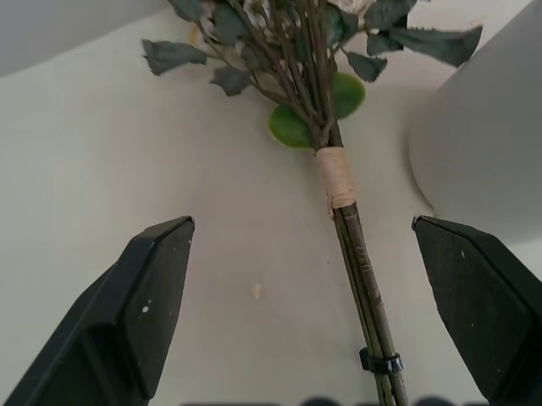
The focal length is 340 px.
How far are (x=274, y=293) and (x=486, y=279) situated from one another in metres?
0.10

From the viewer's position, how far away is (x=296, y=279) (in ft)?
0.50

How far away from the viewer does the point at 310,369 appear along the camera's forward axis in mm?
140

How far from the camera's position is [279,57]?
15.9 cm

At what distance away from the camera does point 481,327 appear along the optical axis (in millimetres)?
70

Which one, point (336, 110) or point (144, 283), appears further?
point (336, 110)

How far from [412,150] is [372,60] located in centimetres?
4.8

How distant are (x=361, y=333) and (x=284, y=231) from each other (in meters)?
0.06

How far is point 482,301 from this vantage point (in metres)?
0.07

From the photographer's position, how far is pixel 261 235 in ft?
0.52

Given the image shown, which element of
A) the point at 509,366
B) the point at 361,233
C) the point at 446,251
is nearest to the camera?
the point at 509,366

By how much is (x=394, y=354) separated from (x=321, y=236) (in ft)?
0.19

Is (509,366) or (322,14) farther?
(322,14)

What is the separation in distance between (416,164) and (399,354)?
0.09 metres

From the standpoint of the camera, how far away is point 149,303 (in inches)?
2.61

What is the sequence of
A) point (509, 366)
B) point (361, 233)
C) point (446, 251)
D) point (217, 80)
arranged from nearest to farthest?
1. point (509, 366)
2. point (446, 251)
3. point (361, 233)
4. point (217, 80)

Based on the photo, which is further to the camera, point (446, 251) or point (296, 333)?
point (296, 333)

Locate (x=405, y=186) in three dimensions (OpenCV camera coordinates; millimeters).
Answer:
(66, -9, 165)

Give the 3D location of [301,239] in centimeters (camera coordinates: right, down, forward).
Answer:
(1.4, 1.6, 15.7)

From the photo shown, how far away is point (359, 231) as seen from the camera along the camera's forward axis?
5.36 inches

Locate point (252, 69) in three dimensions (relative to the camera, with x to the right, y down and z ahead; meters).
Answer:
(-0.009, -0.067, 0.165)

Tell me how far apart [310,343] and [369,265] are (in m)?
0.04

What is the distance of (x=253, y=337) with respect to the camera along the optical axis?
0.469ft
